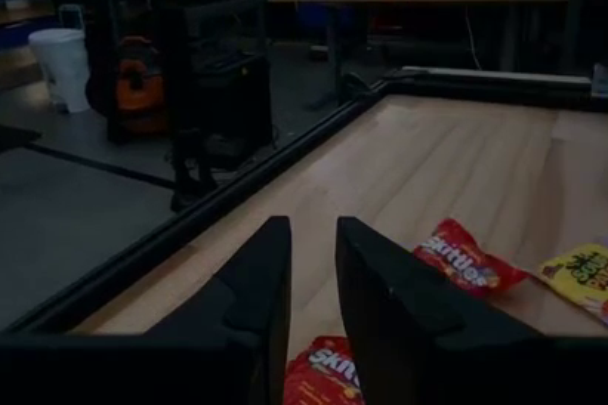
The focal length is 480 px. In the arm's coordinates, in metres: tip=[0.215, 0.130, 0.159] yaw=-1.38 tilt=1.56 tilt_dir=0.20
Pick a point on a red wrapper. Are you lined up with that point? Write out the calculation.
Red wrapper: pixel (474, 269)
Where the gripper would land, going straight down: below the picture
Gap right in the picture: about 0.120 m
Gap up in the picture: about 0.195 m
Picture right, in the arm's axes = (cos(yaw), sin(yaw)) = (cos(-1.38), sin(-1.38)) = (0.190, -0.982)
Picture up, in the arm's axes = (-sin(yaw), cos(yaw)) = (0.982, 0.190)
Move = gap right * picture right + gap up * picture up = 0.120 * (0.190, -0.982) + 0.195 * (0.982, 0.190) = (0.214, -0.081) m
Target = tip + move = (0.215, 0.130) + (0.214, -0.081) = (0.429, 0.049) m
Distance to move = sqrt(0.214^2 + (-0.081)^2) = 0.229 m
Lined up (within 0.02 m)? 0.229 >= 0.02, so no
